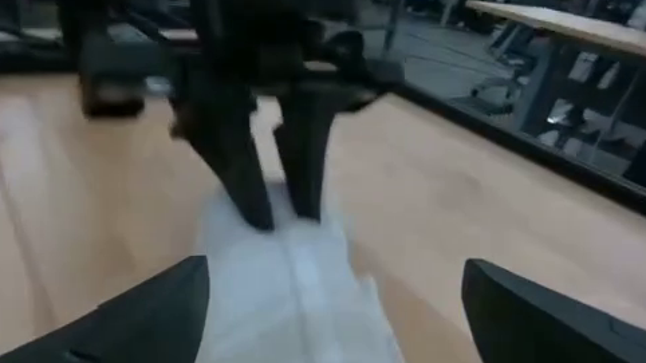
<question>the depth at point [574, 273]?</question>
<answer>I'd estimate 33.3 centimeters.</answer>
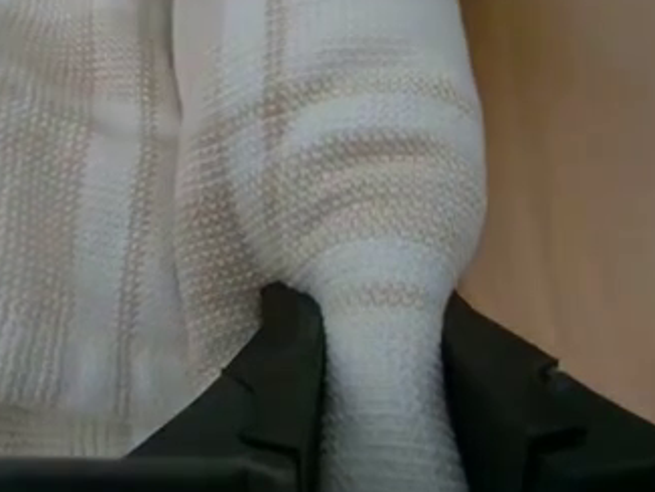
<question>the depth at point [480, 275]?</question>
<answer>I'd estimate 13.2 centimeters.</answer>
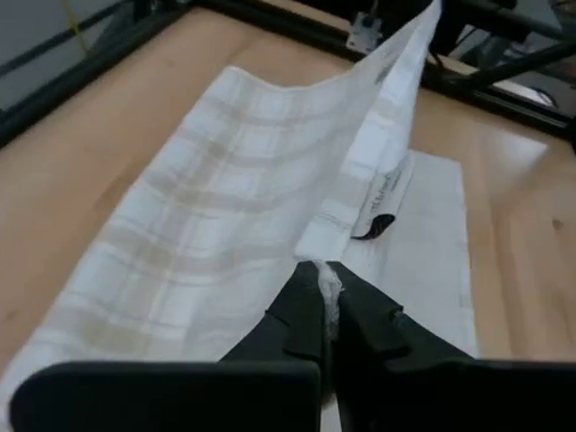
<question>the depth at point [563, 219]?</question>
<answer>I'd estimate 54.3 centimeters.</answer>
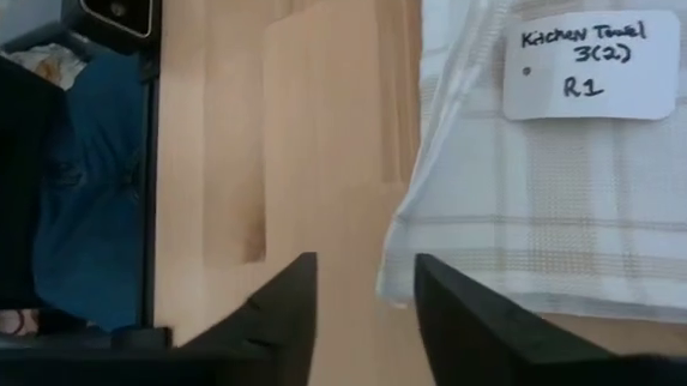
<question>the depth at the tag at [591, 65]?</question>
<answer>I'd estimate 13.6 centimeters.</answer>
